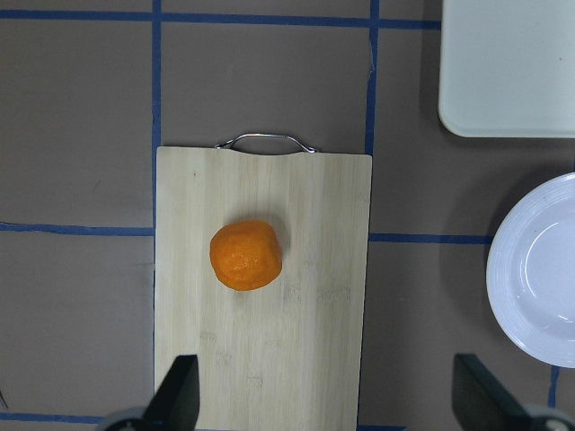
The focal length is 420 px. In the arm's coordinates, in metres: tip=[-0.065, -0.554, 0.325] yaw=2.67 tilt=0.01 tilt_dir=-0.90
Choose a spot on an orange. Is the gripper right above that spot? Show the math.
Orange: pixel (244, 247)
Going straight down, the gripper lands at: (303, 238)
Gap right in the picture: about -0.061 m
Gap up in the picture: about 0.000 m
Picture right, in the arm's axes = (cos(yaw), sin(yaw)) = (cos(2.67), sin(2.67)) = (-0.891, 0.454)
Picture up, in the arm's axes = (-sin(yaw), cos(yaw)) = (-0.454, -0.891)
Move = gap right * picture right + gap up * picture up = -0.061 * (-0.891, 0.454) + 0.000 * (-0.454, -0.891) = (0.054, -0.028) m
New position = tip + move = (-0.065, -0.554) + (0.054, -0.028) = (-0.011, -0.582) m
Distance to move = sqrt(0.054^2 + (-0.028)^2) = 0.061 m
Lined up (within 0.02 m)? 0.061 >= 0.02, so no
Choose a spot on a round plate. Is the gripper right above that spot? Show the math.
Round plate: pixel (532, 253)
Going straight down, the gripper lands at: (303, 238)
Gap right in the picture: about 0.266 m
Gap up in the picture: about -0.019 m
Picture right, in the arm's axes = (cos(yaw), sin(yaw)) = (cos(2.67), sin(2.67)) = (-0.891, 0.454)
Picture up, in the arm's axes = (-sin(yaw), cos(yaw)) = (-0.454, -0.891)
Move = gap right * picture right + gap up * picture up = 0.266 * (-0.891, 0.454) + (-0.019) * (-0.454, -0.891) = (-0.228, 0.138) m
New position = tip + move = (-0.065, -0.554) + (-0.228, 0.138) = (-0.293, -0.416) m
Distance to move = sqrt((-0.228)^2 + 0.138^2) = 0.267 m
Lined up (within 0.02 m)? 0.267 >= 0.02, so no
